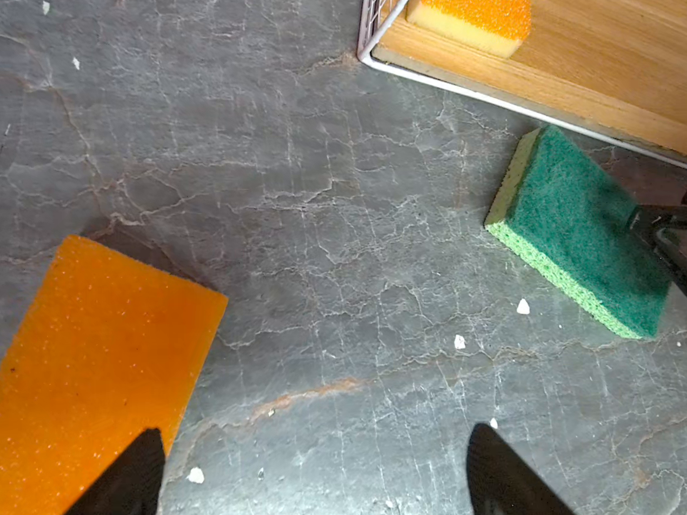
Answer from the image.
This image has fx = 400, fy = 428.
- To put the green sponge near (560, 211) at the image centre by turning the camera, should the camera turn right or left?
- Right.
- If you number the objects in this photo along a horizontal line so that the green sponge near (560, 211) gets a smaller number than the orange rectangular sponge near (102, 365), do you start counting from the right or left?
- Right.
